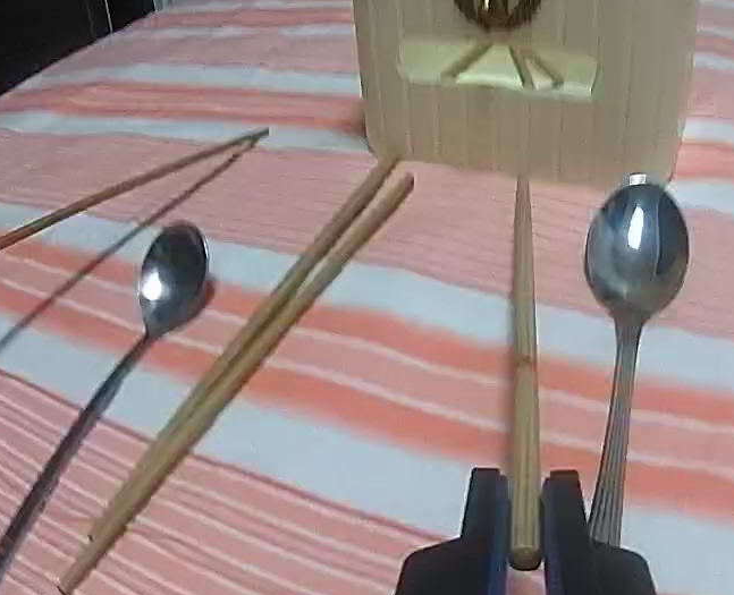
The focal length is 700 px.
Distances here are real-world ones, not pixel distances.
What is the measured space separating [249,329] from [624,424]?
13.8cm

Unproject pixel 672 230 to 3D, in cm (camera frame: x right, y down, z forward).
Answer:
(11.6, -2.6, 24.7)

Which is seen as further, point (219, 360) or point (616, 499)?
point (219, 360)

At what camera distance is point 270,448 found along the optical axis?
0.217m

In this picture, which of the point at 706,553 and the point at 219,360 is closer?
the point at 706,553

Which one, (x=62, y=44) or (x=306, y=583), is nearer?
(x=306, y=583)

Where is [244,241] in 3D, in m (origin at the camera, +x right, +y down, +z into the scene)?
(-0.056, -0.025, 0.313)

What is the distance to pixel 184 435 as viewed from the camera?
22.1 centimetres

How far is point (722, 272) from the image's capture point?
9.98 inches

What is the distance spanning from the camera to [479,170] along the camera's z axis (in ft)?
1.091

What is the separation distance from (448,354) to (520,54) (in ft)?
0.457

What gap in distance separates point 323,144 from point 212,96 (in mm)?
132

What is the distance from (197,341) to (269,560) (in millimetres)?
103

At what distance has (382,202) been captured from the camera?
0.315 metres

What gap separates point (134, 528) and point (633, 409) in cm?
16.1

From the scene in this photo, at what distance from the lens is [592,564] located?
0.086 meters

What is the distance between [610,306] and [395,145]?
152 mm

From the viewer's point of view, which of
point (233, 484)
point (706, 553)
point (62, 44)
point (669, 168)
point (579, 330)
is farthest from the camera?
point (62, 44)

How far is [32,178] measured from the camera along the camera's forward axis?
1.345 feet

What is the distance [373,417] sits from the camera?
0.222 meters

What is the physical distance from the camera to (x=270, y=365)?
0.246m

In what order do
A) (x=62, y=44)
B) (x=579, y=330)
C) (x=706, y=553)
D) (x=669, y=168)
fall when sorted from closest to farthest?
(x=706, y=553), (x=579, y=330), (x=669, y=168), (x=62, y=44)

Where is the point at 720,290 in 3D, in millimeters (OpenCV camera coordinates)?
(136, -3, 246)
